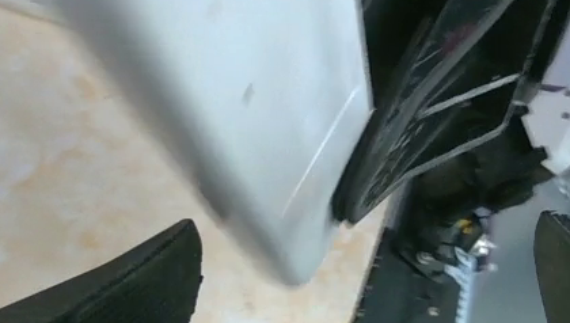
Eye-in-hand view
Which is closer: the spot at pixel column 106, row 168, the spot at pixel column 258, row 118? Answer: spot at pixel column 258, row 118
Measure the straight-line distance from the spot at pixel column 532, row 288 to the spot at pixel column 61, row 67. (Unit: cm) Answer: 57.1
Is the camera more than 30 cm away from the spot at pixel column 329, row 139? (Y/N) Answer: N
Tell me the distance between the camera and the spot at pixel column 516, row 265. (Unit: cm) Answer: 68.9
